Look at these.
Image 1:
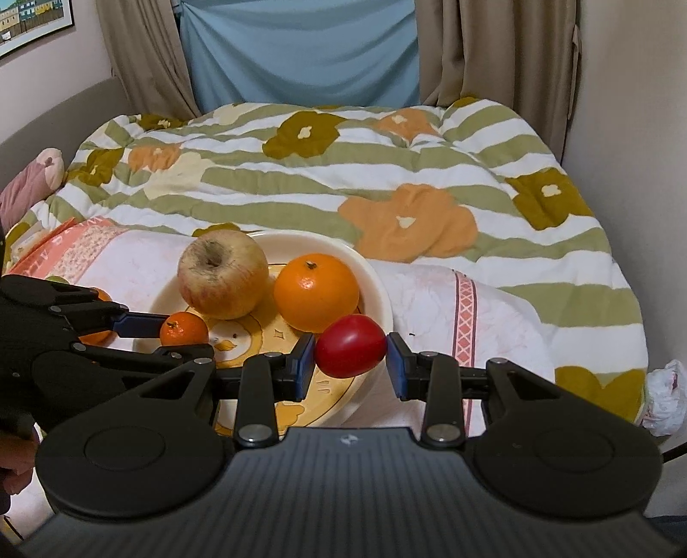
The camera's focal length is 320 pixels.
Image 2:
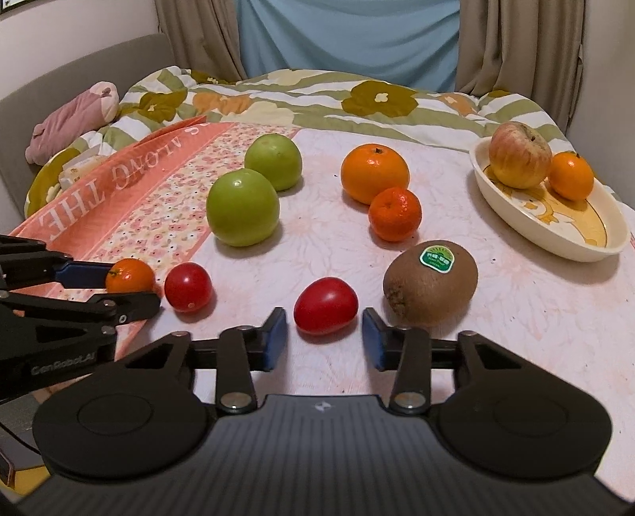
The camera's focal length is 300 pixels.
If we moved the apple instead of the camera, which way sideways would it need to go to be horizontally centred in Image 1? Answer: Right.
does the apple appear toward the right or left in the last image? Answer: Right.
